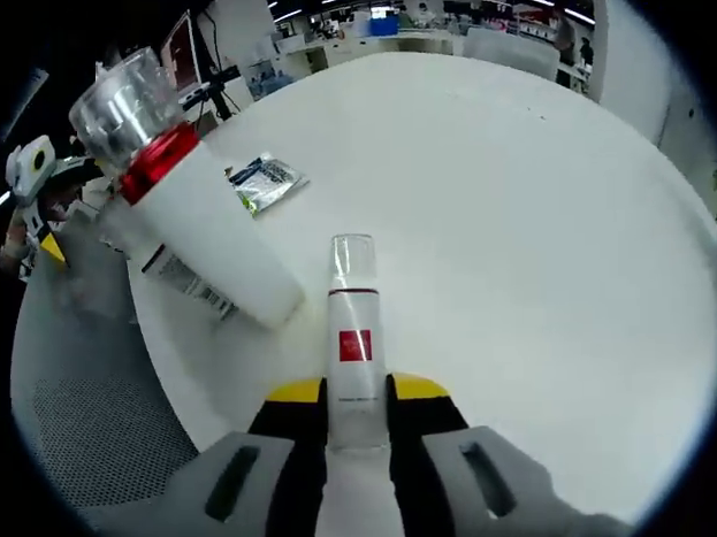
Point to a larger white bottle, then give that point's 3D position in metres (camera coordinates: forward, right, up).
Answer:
[196,229], at (0.080, -0.065, 0.016)

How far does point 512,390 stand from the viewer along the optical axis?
0.10 meters

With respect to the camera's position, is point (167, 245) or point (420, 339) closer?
point (167, 245)

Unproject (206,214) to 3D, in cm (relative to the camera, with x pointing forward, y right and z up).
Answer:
(8.1, -6.0, 2.2)

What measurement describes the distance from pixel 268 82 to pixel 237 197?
12.044ft

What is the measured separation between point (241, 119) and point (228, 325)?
0.54 meters

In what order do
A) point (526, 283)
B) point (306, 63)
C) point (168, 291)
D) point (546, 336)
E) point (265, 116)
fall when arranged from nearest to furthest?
1. point (546, 336)
2. point (526, 283)
3. point (168, 291)
4. point (265, 116)
5. point (306, 63)

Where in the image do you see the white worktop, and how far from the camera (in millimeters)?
(511, 222), 165 millimeters

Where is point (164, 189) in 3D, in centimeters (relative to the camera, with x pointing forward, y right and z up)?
(6.1, -6.8, 2.8)

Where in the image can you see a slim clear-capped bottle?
(352,328)

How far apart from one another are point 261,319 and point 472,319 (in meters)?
0.13

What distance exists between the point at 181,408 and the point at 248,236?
15.5cm

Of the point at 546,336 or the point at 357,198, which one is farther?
the point at 357,198

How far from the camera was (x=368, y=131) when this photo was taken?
0.905 feet

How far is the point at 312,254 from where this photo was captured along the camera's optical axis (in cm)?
18.2

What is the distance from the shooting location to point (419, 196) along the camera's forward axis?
19.5 centimetres

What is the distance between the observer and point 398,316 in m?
0.14

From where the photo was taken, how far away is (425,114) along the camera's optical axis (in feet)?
0.94

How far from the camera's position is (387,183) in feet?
0.69

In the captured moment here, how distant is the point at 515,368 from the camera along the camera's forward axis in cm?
11.1
